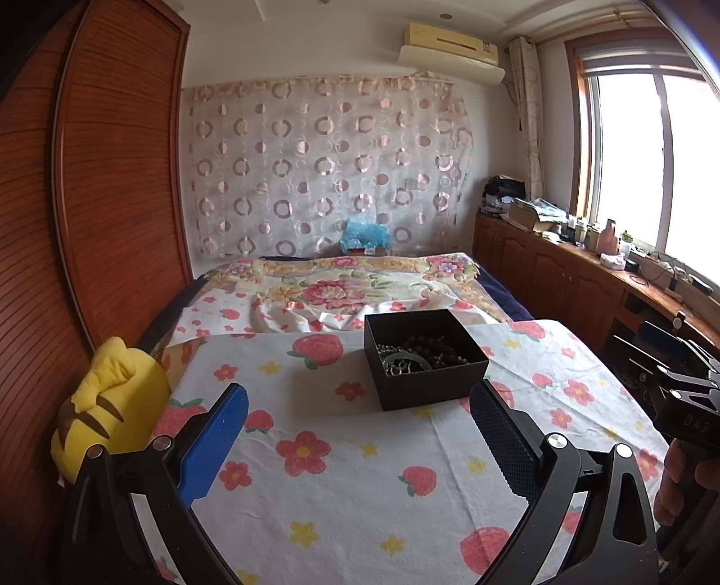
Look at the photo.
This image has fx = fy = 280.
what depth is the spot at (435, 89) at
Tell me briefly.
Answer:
1.64 m or so.
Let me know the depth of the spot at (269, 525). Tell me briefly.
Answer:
About 0.17 m.
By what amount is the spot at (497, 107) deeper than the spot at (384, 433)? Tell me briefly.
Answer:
1.45 m more distance.
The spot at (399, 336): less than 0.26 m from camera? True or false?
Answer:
False
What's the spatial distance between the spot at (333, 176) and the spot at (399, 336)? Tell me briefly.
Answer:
Straight line: 1.86 m.
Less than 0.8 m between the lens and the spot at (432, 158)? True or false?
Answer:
False
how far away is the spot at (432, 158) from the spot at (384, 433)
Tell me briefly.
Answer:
About 2.16 m, straight-line.
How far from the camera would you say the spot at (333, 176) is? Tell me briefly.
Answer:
About 1.93 m.
